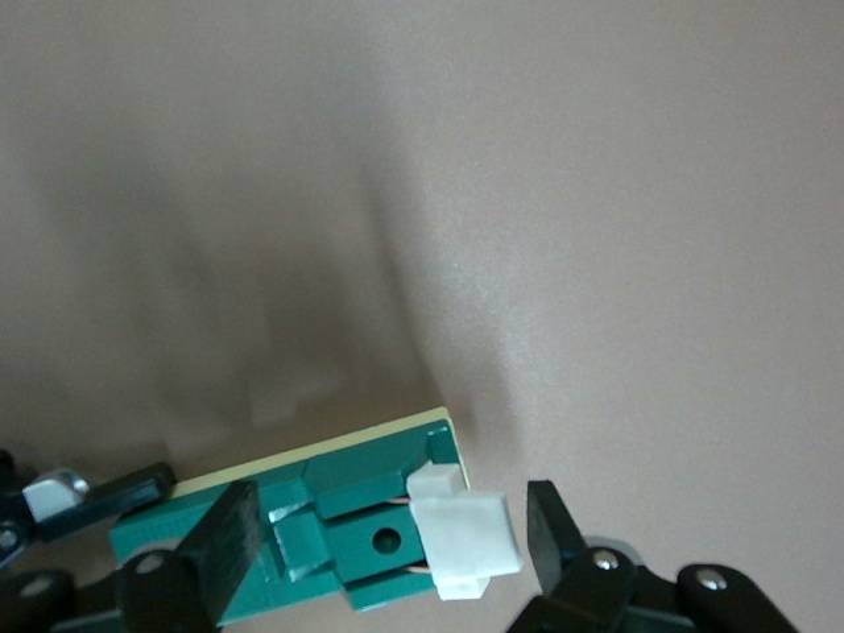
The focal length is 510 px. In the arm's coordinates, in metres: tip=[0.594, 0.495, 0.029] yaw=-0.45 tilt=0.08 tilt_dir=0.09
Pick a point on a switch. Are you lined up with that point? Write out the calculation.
Switch: pixel (330, 508)
Spot straight below the gripper: (391, 504)
Gap right in the picture: about -0.019 m
Gap up in the picture: about 0.004 m
Picture right, in the arm's axes = (cos(yaw), sin(yaw)) = (cos(-0.45), sin(-0.45)) = (0.900, -0.435)
Picture up, in the arm's axes = (-sin(yaw), cos(yaw)) = (0.435, 0.900)
Move = gap right * picture right + gap up * picture up = -0.019 * (0.900, -0.435) + 0.004 * (0.435, 0.900) = (-0.015, 0.012) m
Goal = tip + move = (0.594, 0.495) + (-0.015, 0.012) = (0.579, 0.507) m
Distance to move = sqrt((-0.015)^2 + 0.012^2) = 0.019 m
Lined up (within 0.02 m)? 0.019 < 0.02, so yes
